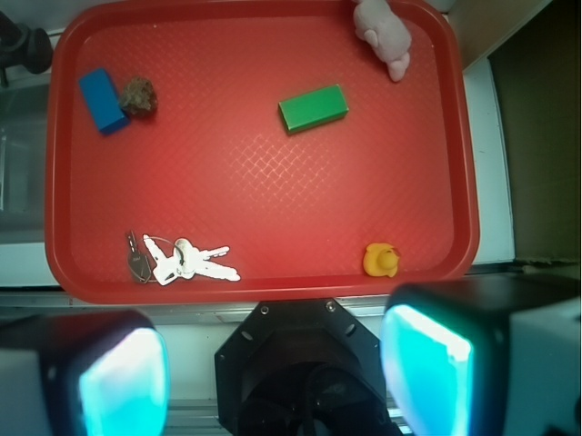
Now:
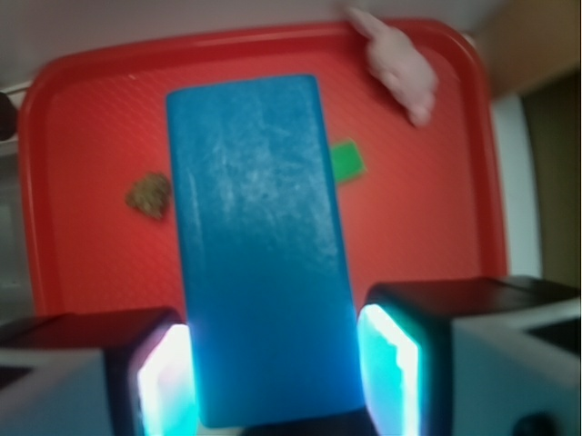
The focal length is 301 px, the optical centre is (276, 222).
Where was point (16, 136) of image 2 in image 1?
[50, 69]
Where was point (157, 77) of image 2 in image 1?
[176, 28]
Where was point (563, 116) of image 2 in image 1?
[525, 75]
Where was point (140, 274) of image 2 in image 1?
[143, 191]
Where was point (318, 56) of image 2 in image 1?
[314, 20]
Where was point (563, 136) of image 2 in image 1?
[525, 93]
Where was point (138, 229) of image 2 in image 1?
[146, 151]
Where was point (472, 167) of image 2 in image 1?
[444, 120]
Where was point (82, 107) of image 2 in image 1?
[109, 48]
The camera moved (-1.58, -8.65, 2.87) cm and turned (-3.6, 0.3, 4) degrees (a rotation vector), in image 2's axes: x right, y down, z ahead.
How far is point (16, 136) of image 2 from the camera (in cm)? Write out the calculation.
Same point in image 1: (50, 69)
Lens distortion: too large to triangulate
Estimated depth ≈ 25.9 cm
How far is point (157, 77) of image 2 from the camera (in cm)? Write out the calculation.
Same point in image 1: (176, 28)
Lens distortion: too large to triangulate
Estimated depth ≈ 26.1 cm
